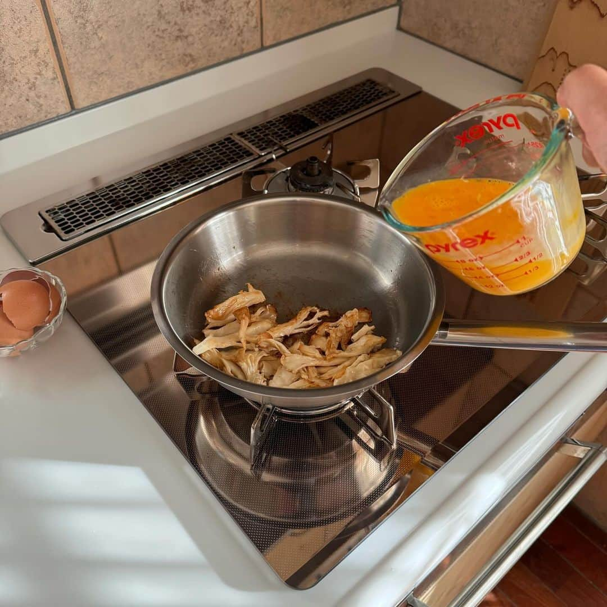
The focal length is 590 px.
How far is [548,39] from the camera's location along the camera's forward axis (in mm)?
957

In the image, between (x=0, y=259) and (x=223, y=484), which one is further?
(x=0, y=259)

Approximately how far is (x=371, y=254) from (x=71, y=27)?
0.54 m

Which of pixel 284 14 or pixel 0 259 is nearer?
pixel 0 259

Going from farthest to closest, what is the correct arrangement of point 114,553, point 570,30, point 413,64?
point 413,64
point 570,30
point 114,553

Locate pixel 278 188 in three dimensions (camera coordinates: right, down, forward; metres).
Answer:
(-0.04, -0.16, 0.83)

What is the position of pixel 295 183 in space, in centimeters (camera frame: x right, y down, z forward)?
(-1, -16, 80)

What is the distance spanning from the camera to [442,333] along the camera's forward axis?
55 centimetres

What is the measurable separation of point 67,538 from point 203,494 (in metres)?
0.12

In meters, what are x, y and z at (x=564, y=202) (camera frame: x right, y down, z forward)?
(0.21, -0.08, 0.47)

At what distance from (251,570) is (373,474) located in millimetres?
143

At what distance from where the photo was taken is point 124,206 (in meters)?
0.82

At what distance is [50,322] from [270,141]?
0.46 meters

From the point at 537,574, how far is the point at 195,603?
1027 millimetres

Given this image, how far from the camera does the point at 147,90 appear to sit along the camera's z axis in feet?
3.20

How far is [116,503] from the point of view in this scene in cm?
54

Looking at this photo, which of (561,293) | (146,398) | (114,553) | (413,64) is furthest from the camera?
(413,64)

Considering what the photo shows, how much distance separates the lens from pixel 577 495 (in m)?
1.22

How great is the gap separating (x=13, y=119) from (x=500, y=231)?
2.44ft

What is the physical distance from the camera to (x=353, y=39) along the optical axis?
119 cm

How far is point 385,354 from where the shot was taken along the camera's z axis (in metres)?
0.60

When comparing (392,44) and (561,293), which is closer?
(561,293)

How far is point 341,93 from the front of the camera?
1063 millimetres
